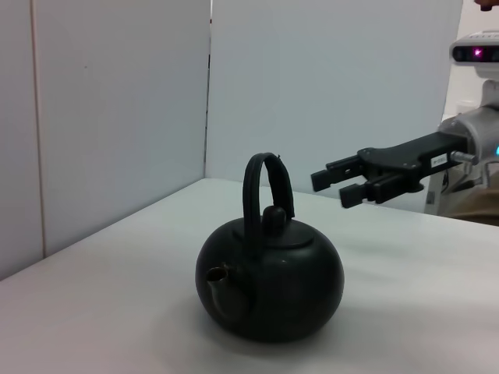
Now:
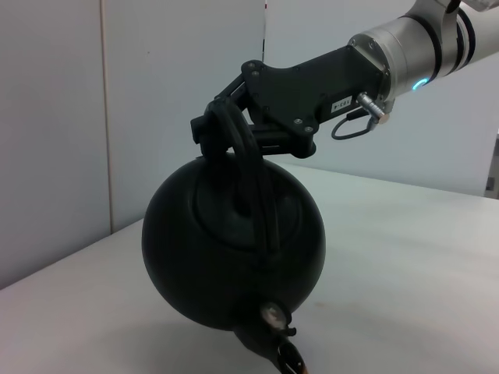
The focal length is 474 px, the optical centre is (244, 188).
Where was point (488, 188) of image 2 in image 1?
[429, 202]
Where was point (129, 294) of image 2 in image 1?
[60, 325]
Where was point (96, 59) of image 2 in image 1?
[26, 74]
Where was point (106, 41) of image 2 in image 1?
[38, 55]
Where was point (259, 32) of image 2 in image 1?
[204, 48]
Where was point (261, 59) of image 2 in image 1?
[207, 75]
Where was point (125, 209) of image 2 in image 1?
[59, 232]
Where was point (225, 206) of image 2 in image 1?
moved
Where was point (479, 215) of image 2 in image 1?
[418, 232]
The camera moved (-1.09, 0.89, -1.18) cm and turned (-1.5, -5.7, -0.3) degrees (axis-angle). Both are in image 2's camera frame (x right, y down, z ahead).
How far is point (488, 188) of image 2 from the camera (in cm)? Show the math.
Same point in image 1: (429, 202)
Lens distortion: small
With the camera's turn undone = (429, 202) rotated by (1.5, 5.7, 0.3) degrees = (486, 191)
Parallax in y = 191 - 188 = 3 px, too small to triangulate
Estimated depth: about 80.4 cm
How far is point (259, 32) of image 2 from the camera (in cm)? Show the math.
Same point in image 1: (204, 48)
Lens distortion: small
With the camera's turn undone = (204, 48) rotated by (1.5, 5.7, 0.3) degrees = (252, 35)
Parallax in x = 252 - 259 = -7 px, too small to triangulate
Estimated depth: about 82.0 cm
